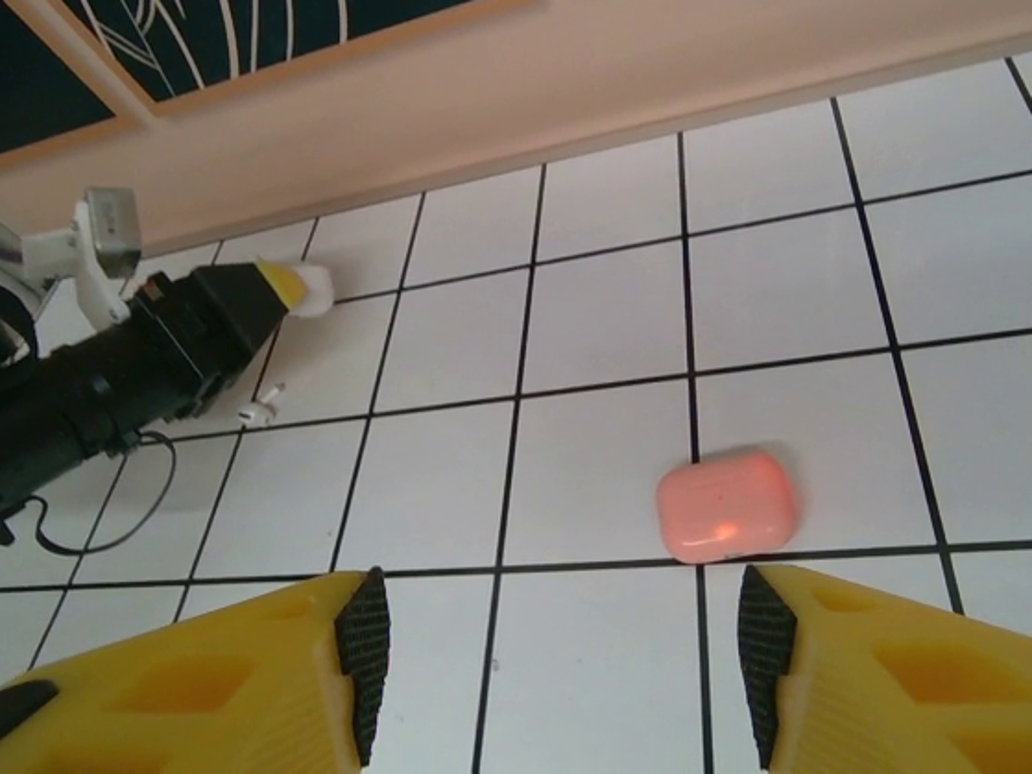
How much jaw opening does the closed salmon-pink case at 726,503 require? [millimeters] Return JSON. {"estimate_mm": 63}
How far off is the closed salmon-pink case at 726,503 from whoever took this picture? [millimeters] Return JSON. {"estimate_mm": 318}
